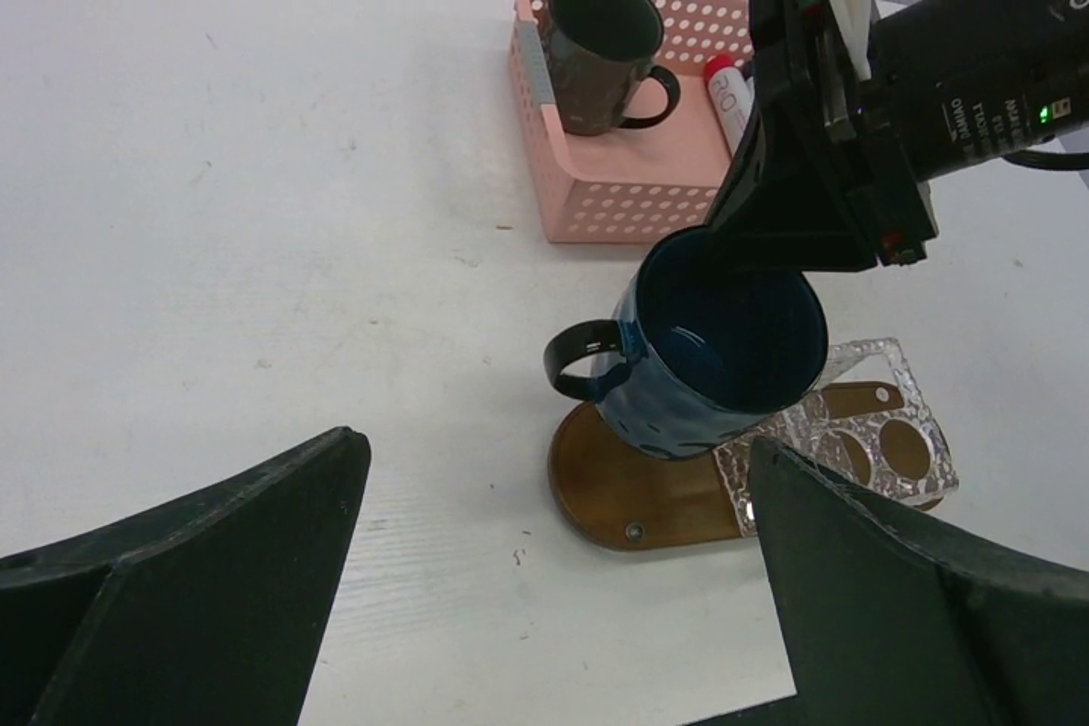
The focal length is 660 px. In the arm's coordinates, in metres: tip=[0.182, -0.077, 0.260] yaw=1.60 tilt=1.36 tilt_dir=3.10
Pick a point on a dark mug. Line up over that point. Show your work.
Dark mug: at (707, 348)
Where the gripper would land: (433, 594)
Error right in the picture ≈ 0.108 m
Error up in the picture ≈ 0.105 m
Picture right, in the arm's axes = (cos(yaw), sin(yaw)) = (cos(1.60), sin(1.60)) = (-0.029, 1.000)
Picture up, in the arm's axes = (-sin(yaw), cos(yaw)) = (-1.000, -0.029)
Move = error right × picture right + error up × picture up = 0.108 × (-0.029, 1.000) + 0.105 × (-1.000, -0.029) = (-0.108, 0.105) m
Target = tip + move = (0.182, -0.077) + (-0.108, 0.105) = (0.074, 0.028) m
Distance to move = √((-0.108)² + 0.105²) = 0.151 m
Already lined up (within 0.02 m)? 0.151 ≥ 0.02, so no
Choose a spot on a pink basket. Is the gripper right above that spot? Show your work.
Pink basket: at (626, 182)
Where the gripper would land: (433, 594)
Error right in the picture ≈ 0.089 m
Error up in the picture ≈ 0.250 m
Picture right, in the arm's axes = (cos(yaw), sin(yaw)) = (cos(1.60), sin(1.60)) = (-0.029, 1.000)
Picture up, in the arm's axes = (-sin(yaw), cos(yaw)) = (-1.000, -0.029)
Move = error right × picture right + error up × picture up = 0.089 × (-0.029, 1.000) + 0.250 × (-1.000, -0.029) = (-0.253, 0.082) m
Target = tip + move = (0.182, -0.077) + (-0.253, 0.082) = (-0.071, 0.005) m
Distance to move = √((-0.253)² + 0.082²) = 0.266 m
Lined up (within 0.02 m)? 0.266 ≥ 0.02, so no
